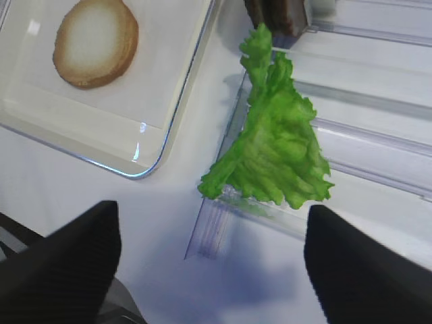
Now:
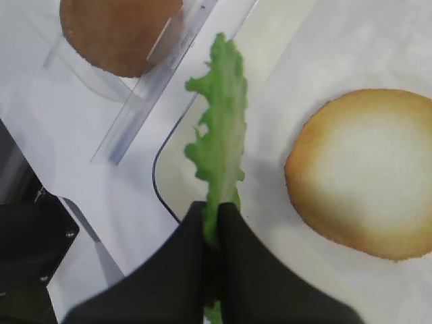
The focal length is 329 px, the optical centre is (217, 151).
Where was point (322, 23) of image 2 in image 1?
out of view
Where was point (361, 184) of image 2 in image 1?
[86, 46]
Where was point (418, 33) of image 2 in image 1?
out of view
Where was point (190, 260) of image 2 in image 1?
on the gripper
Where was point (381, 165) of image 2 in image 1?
[92, 31]
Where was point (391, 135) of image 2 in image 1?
[92, 15]
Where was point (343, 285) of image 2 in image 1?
[102, 112]
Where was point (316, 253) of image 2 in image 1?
[86, 104]
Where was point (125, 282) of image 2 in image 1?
on the gripper
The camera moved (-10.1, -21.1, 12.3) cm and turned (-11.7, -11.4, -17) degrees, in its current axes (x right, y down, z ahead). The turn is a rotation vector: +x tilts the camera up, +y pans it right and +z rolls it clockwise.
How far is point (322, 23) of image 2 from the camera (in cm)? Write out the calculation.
Same point in image 1: out of view, so can't triangulate
Depth ≈ 22.3 cm
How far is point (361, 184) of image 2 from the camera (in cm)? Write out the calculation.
Same point in image 1: (86, 46)
Lens distortion: small
Corrected for the turn = (86, 46) rotated by (11.7, 11.4, 17) degrees = (195, -53)
Disparity in y = -53 - 184 = -237 px
Pixels from centre = -53 - 151 = -204 px
Depth = (focal length · move down - pixels from centre · move ahead) / disparity = (329 · (-21.1) - (-204) · 12.3) / (-237) = (-6941.9 - (-2509.2)) / (-237) = -4432.7 / (-237) = 18.7 cm
